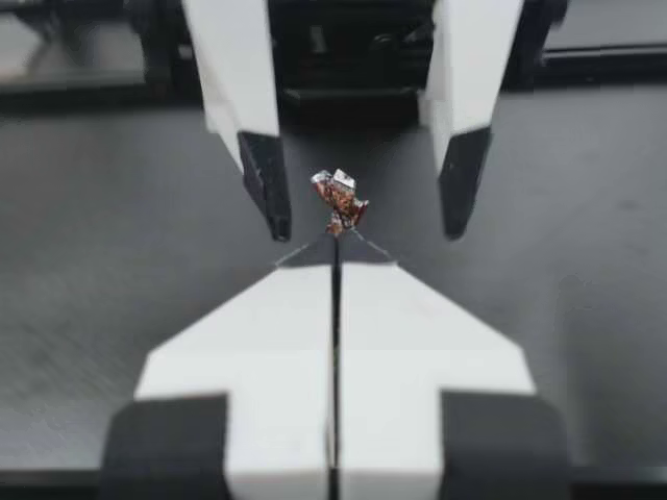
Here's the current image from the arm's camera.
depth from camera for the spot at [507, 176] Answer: approx. 504 millimetres
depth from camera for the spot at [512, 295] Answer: approx. 422 millimetres
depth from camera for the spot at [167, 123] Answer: approx. 574 millimetres
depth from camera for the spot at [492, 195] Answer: approx. 489 millimetres
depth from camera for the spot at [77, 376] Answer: approx. 393 millimetres
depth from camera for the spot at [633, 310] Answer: approx. 409 millimetres
